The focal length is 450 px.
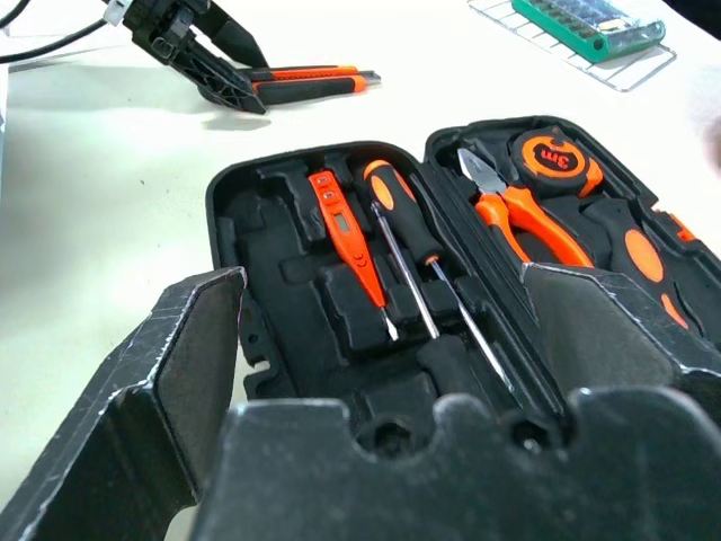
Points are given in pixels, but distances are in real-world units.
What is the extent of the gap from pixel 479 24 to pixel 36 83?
1.396ft

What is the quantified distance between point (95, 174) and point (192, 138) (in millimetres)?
69

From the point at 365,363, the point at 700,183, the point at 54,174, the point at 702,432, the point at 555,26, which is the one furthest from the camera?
the point at 555,26

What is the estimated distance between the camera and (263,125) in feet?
1.13

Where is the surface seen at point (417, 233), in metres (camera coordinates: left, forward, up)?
(-0.035, 0.264, 0.019)

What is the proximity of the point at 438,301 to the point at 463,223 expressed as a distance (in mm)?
56

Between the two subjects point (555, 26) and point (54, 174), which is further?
point (555, 26)

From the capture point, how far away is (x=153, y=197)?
0.938ft

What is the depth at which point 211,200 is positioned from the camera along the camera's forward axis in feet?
0.83

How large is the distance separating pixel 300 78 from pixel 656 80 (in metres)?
0.37

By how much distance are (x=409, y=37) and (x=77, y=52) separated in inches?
11.86

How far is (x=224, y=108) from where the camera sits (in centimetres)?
35.0

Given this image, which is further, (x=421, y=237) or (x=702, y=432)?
(x=421, y=237)

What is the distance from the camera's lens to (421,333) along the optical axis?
0.756 feet

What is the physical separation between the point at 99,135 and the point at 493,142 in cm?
27.7

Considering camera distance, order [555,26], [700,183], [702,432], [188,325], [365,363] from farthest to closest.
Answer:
[555,26] → [700,183] → [365,363] → [188,325] → [702,432]

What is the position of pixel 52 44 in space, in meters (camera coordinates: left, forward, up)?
(0.249, 0.365, 0.181)

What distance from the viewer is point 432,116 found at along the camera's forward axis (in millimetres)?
377

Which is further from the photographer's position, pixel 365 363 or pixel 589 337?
pixel 365 363

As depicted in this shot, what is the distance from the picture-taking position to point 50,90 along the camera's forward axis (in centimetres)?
33.6

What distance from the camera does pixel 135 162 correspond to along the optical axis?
11.90 inches

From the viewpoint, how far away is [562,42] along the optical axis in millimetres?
472

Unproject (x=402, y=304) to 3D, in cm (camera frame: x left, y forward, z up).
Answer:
(-2.4, 23.2, -2.0)
